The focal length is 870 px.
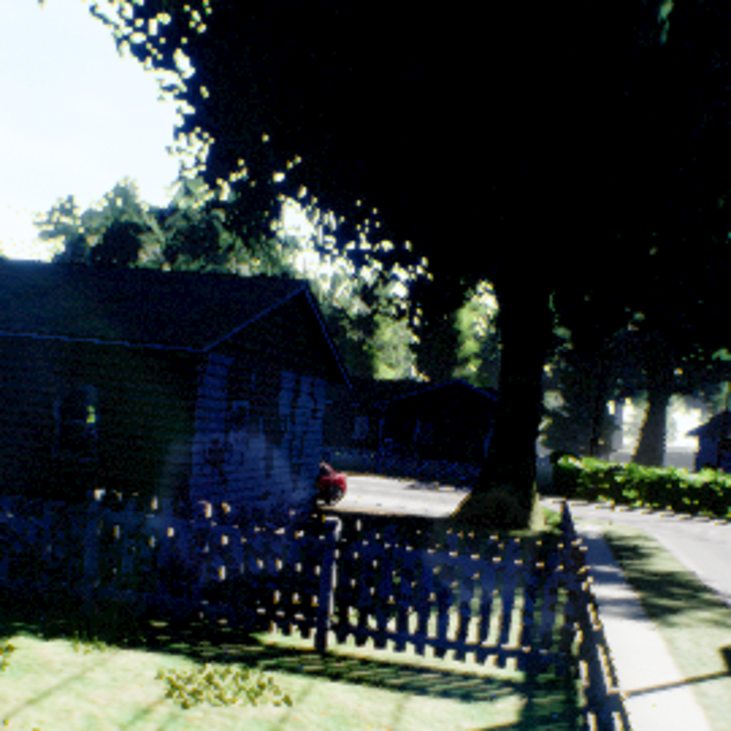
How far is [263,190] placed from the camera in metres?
31.2

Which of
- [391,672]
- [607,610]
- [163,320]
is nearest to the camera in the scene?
[391,672]

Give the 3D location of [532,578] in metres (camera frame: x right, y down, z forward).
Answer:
(2.34, 3.05, 11.77)

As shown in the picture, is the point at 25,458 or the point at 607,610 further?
the point at 25,458

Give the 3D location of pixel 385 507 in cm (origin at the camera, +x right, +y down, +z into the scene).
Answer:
(83, 592, 3415)

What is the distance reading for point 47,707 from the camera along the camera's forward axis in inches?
349

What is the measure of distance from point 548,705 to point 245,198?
24049 mm

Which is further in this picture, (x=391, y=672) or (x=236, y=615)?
(x=236, y=615)

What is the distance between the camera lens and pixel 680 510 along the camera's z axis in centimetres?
4674

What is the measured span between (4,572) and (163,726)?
604 cm

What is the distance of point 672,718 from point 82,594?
8.73 metres

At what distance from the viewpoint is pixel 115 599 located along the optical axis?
42.5ft

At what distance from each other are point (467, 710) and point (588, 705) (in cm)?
149

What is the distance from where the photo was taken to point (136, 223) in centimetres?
7448

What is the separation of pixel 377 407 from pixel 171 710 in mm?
56296

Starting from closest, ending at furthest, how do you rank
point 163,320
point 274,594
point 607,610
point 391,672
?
point 391,672, point 274,594, point 607,610, point 163,320

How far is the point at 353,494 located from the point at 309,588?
26.2 meters

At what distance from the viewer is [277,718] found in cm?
915

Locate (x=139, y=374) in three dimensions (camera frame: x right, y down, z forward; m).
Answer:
(-4.60, 0.37, 17.99)

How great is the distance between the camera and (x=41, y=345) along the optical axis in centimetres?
1849

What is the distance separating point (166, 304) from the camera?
19617 millimetres

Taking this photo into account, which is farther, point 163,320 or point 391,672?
point 163,320

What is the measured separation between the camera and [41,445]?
1832 centimetres
